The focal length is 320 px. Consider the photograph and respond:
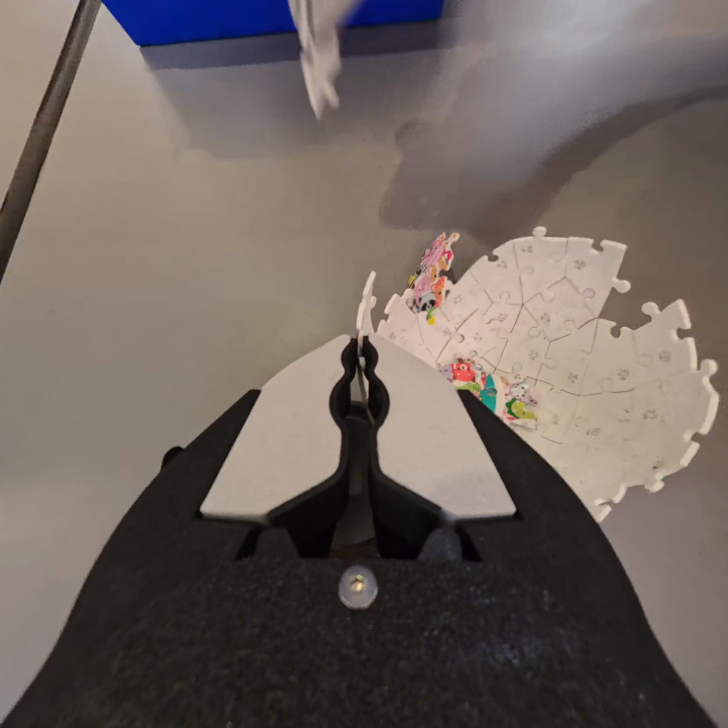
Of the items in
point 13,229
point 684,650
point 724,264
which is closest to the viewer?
point 684,650

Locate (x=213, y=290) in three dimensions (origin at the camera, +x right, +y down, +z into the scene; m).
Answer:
(-0.108, -0.053, 0.232)

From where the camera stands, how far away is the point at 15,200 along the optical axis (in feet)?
0.868

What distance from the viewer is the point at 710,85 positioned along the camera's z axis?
22.5cm

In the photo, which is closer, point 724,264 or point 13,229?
point 724,264

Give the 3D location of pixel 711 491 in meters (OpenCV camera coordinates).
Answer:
(0.191, 0.070, 0.178)

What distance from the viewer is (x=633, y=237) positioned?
21.0 cm

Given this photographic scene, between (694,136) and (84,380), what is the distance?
0.453m

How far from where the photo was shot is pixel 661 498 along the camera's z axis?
18.0 centimetres

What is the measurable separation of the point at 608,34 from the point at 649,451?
0.312 meters

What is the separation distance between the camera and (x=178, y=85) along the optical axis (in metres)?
0.272

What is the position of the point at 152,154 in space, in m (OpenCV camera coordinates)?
(-0.172, -0.170, 0.261)

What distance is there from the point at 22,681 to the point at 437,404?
30.3 centimetres

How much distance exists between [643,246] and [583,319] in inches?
4.01

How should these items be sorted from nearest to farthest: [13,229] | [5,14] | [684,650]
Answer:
1. [684,650]
2. [13,229]
3. [5,14]

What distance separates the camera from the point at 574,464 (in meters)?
0.150

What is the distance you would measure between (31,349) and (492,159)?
362 millimetres

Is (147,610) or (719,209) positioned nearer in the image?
(147,610)

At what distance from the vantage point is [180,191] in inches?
9.90

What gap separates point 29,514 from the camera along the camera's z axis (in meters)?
0.213

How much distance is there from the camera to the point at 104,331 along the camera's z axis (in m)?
0.234

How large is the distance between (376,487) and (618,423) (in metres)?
0.131

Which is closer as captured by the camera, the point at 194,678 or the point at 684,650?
the point at 194,678
